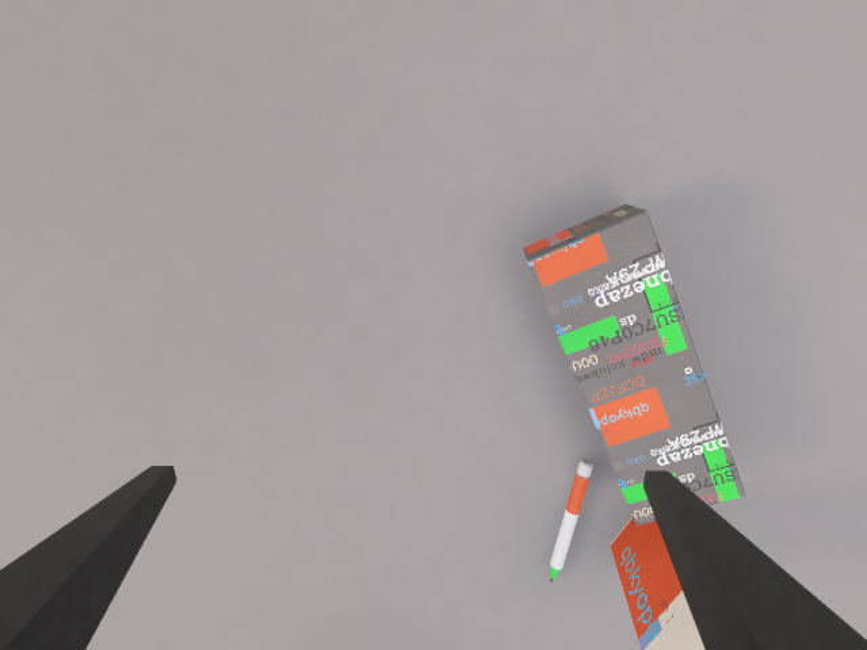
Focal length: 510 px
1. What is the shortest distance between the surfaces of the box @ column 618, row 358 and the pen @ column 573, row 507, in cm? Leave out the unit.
0.9
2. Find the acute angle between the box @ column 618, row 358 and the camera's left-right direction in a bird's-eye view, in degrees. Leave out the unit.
65
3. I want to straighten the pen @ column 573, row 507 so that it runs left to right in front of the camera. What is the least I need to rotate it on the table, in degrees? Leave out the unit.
81
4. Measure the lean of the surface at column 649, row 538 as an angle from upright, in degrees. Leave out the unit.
0
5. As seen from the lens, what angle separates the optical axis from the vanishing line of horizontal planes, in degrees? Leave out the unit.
71
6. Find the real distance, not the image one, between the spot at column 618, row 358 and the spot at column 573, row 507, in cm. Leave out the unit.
10.7
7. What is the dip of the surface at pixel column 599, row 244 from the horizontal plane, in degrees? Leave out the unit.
0
